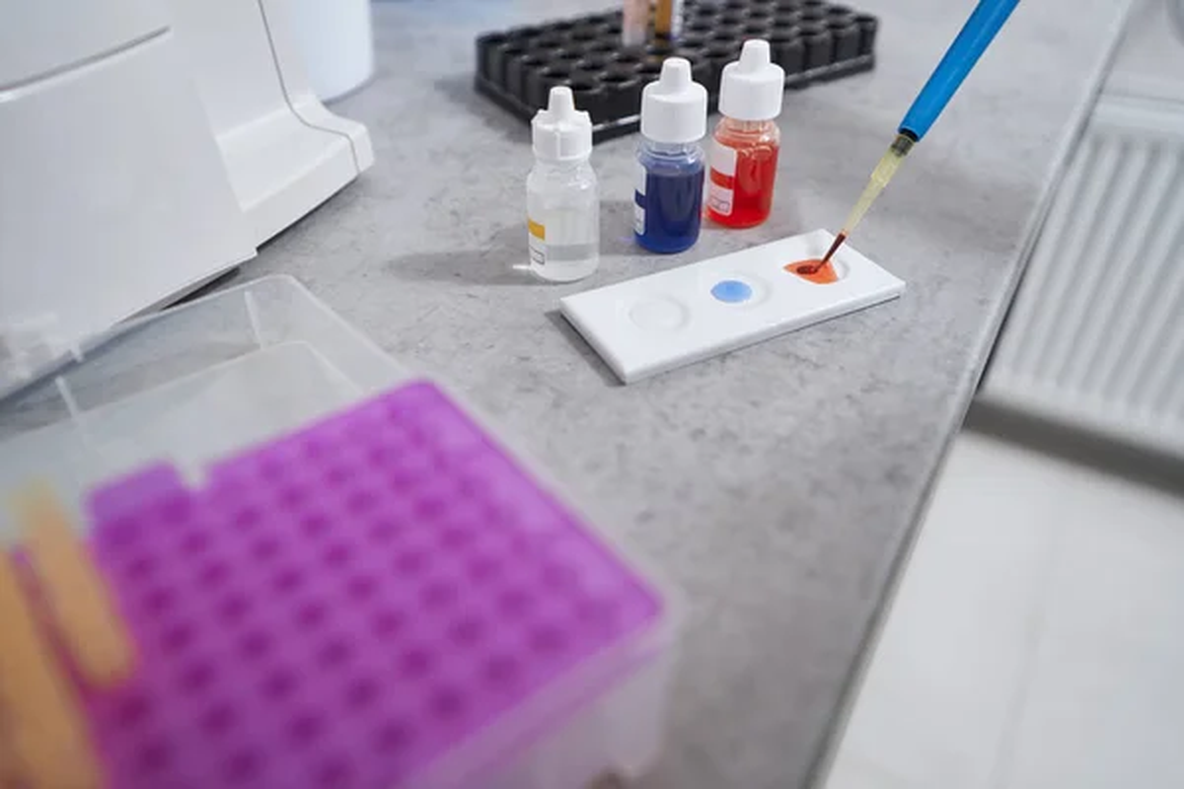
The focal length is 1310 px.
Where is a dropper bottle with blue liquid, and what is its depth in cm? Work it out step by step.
Position in the image: (669, 160)
Edges: (666, 253), (677, 58)
Apparent size = √((677 − 666)² + (253 − 58)²) = 195 px
Actual size ≈ 6.3 cm
Depth = focal length × actual size / apparent size = 1310 × 6.3 / 195 = 42.3 cm
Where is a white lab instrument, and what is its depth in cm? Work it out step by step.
Position in the image: (723, 306)
Edges: (585, 334), (885, 271)
Apparent size = √((885 − 585)² + (334 − 271)²) = 307 px
Actual size ≈ 9.4 cm
Depth = focal length × actual size / apparent size = 1310 × 9.4 / 307 = 40.1 cm
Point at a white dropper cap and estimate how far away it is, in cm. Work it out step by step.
Position in the image: (673, 105)
Edges: (671, 141), (677, 58)
Apparent size = √((677 − 671)² + (141 − 58)²) = 83 px
Actual size ≈ 2.6 cm
Depth = focal length × actual size / apparent size = 1310 × 2.6 / 83 = 41.0 cm
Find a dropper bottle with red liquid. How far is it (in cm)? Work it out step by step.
Position in the image: (746, 139)
Edges: (735, 225), (758, 40)
Apparent size = √((758 − 735)² + (225 − 40)²) = 186 px
Actual size ≈ 6.2 cm
Depth = focal length × actual size / apparent size = 1310 × 6.2 / 186 = 43.7 cm
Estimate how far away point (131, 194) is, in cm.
37.8
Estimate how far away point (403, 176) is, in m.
0.485
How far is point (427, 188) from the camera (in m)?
0.478
